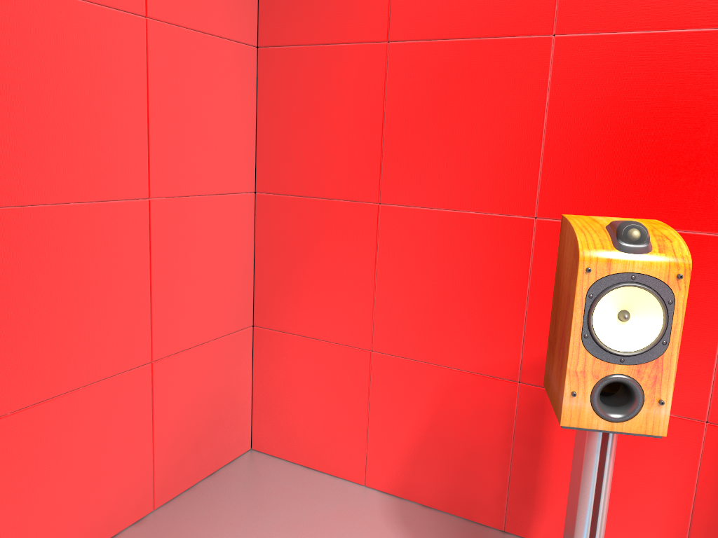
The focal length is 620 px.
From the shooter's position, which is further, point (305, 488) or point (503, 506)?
point (305, 488)

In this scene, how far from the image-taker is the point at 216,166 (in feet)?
6.70

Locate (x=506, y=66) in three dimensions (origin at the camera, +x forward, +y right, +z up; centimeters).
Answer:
(176, 42, 57)

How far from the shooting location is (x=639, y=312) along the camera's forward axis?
47.3 inches

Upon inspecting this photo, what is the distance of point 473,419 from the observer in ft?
6.45

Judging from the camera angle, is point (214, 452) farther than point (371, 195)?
Yes

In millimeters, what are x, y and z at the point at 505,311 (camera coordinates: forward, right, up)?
(1865, 441, -127)

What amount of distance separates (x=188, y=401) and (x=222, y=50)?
115 centimetres

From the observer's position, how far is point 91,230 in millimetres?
1646

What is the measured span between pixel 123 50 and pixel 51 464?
111 cm

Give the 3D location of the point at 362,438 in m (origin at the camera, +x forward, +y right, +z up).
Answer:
(2.17, 0.01, -0.59)

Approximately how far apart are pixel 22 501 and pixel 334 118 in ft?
4.63

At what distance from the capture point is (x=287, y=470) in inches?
90.0

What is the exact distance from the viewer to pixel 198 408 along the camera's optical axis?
2.12 meters

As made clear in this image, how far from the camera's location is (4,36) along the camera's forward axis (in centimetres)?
138

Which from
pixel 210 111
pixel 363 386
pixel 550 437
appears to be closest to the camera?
pixel 550 437

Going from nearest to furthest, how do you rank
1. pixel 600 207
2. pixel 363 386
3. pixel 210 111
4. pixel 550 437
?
pixel 600 207 → pixel 550 437 → pixel 210 111 → pixel 363 386

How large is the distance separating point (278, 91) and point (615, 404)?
1473 millimetres

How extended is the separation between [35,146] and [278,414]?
4.23 ft

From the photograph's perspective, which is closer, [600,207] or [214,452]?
[600,207]

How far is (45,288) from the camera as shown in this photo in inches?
61.0

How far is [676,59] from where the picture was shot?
1.56 meters

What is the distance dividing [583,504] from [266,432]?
135 centimetres
